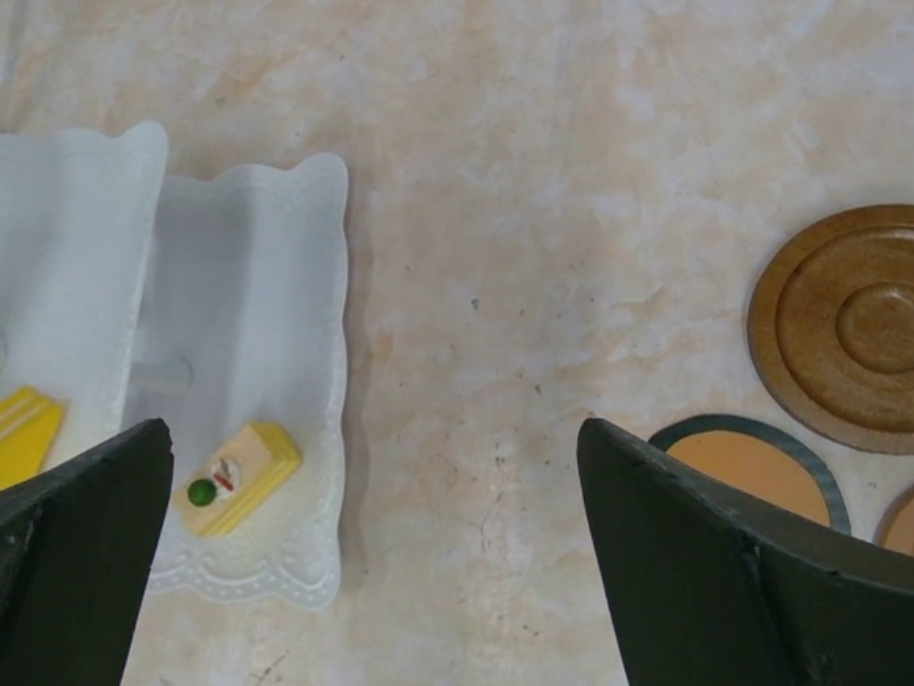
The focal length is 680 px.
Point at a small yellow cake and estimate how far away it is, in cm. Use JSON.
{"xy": [250, 466], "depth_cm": 35.3}
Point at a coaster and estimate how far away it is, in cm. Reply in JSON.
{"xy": [899, 310], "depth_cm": 29.5}
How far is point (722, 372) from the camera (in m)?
0.32
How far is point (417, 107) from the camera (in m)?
0.40
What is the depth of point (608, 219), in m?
0.35
